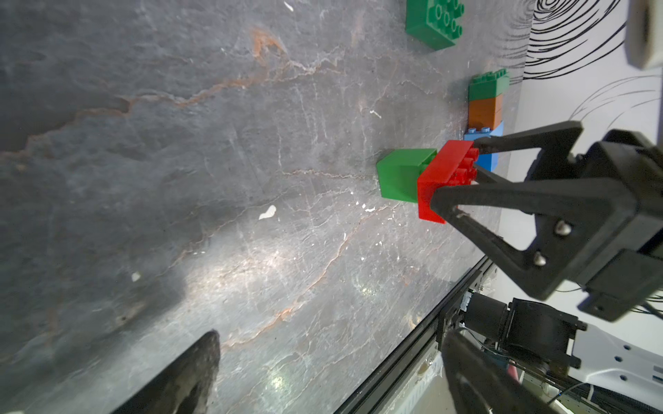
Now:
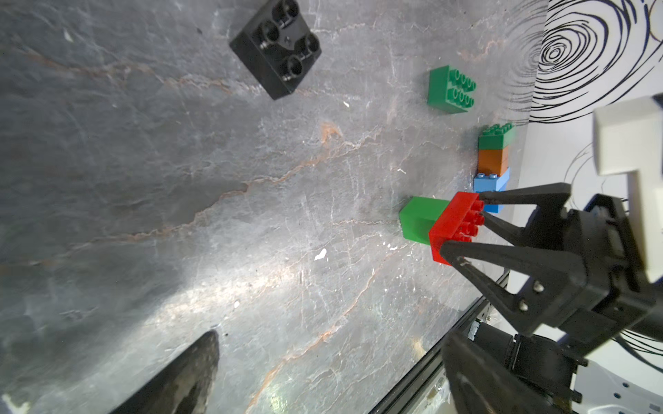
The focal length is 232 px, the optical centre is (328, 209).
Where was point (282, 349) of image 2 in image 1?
[222, 333]
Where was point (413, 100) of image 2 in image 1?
[386, 21]
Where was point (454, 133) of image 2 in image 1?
[441, 76]
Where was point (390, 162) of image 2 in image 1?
[359, 100]
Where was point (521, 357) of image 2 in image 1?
[515, 325]
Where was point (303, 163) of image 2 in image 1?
[226, 82]
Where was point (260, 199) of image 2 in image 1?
[157, 127]
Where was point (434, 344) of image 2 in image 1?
[424, 317]
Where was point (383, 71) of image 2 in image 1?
out of view
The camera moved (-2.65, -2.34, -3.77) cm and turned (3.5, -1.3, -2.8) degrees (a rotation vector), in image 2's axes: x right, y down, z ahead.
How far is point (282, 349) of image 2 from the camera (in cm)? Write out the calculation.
Match in image 1: (222, 333)
Lens distortion: small, but non-square pixels can throw off triangulation
Depth ≈ 16.2 cm
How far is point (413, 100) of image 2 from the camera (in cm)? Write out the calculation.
Match in image 1: (386, 21)
Lens distortion: small, but non-square pixels can throw off triangulation
Depth ≈ 22.3 cm
